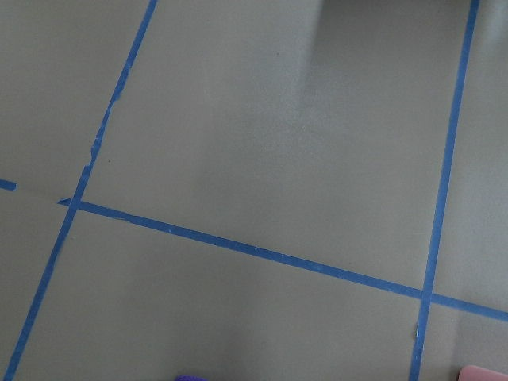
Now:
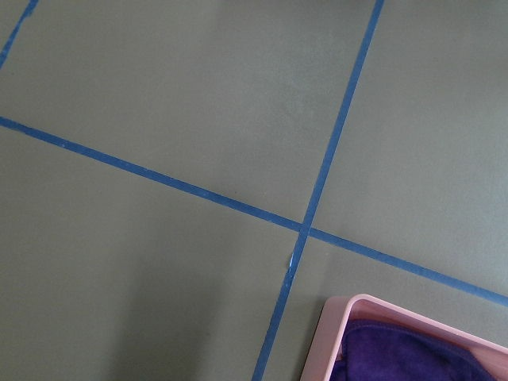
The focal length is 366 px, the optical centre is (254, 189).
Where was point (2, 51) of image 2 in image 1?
[96, 138]
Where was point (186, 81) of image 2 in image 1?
[283, 151]
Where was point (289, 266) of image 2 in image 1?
[416, 337]
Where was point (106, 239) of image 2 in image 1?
[226, 325]
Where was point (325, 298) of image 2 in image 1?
[458, 368]
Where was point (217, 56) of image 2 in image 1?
[311, 122]
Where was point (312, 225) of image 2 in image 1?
[433, 291]
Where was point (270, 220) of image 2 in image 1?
[389, 289]
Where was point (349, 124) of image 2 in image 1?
[454, 179]
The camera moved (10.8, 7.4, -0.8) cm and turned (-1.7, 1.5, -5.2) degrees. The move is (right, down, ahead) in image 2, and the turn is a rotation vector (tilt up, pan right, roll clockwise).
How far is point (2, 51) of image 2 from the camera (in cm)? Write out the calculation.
In image 1: (96, 138)
Lens distortion: small
Without the rotation = (96, 138) rotated by (1.7, -1.5, 5.2) degrees = (90, 111)
Parallax in x = 90 - 2 = 88 px
Pixels from centre = 90 - 254 = -164 px
Depth = (focal length * move right - pixels from centre * move ahead) / parallax = (366 * 10.8 - (-164) * (-0.8)) / 88 = (3952.8 - 131.2) / 88 = 3821.6 / 88 = 43.4 cm
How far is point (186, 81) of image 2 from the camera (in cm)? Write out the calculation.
In image 1: (283, 151)
Lens distortion: small
Without the rotation = (283, 151) rotated by (1.7, -1.5, 5.2) degrees = (277, 142)
Parallax in x = 277 - 186 = 91 px
Pixels from centre = 277 - 254 = 23 px
Depth = (focal length * move right - pixels from centre * move ahead) / parallax = (366 * 10.8 - 23 * (-0.8)) / 91 = (3952.8 - (-18.4)) / 91 = 3971.2 / 91 = 43.6 cm
